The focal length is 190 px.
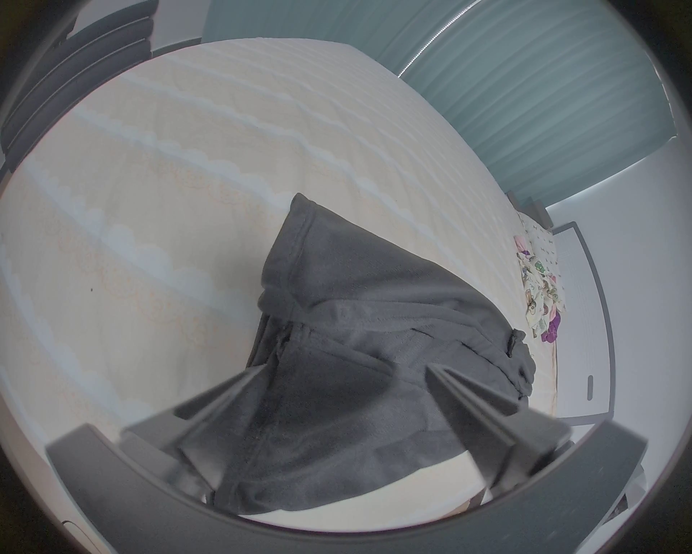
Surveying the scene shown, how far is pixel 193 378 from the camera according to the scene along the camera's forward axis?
7.1 centimetres

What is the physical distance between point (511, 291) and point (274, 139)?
571mm

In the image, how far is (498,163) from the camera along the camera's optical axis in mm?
1122

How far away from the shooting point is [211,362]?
0.256 ft

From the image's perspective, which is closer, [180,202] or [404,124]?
[180,202]

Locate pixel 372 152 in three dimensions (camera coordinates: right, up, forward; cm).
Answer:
(3.5, 15.9, 21.0)

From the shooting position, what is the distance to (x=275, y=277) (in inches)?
4.16

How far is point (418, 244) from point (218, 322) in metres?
0.196

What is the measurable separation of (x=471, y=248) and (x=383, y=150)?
217mm

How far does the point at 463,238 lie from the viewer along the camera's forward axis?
0.911 ft

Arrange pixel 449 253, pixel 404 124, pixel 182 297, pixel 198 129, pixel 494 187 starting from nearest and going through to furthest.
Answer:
pixel 182 297
pixel 198 129
pixel 449 253
pixel 404 124
pixel 494 187

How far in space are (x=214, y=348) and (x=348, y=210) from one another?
139mm

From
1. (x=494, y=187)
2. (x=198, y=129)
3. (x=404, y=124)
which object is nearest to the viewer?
(x=198, y=129)

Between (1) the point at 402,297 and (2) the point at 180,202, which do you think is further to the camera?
(1) the point at 402,297

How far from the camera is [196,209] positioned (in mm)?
93

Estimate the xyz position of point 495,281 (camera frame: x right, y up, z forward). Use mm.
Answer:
(300, -9, 315)

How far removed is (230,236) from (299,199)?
57 millimetres

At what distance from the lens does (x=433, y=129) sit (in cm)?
45.5

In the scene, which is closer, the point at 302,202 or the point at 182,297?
the point at 182,297

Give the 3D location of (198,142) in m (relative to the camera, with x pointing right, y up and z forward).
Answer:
(-0.117, 0.107, 0.104)

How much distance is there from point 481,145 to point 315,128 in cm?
163.6

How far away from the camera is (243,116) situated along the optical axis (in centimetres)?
13.3

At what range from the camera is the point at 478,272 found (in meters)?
0.276
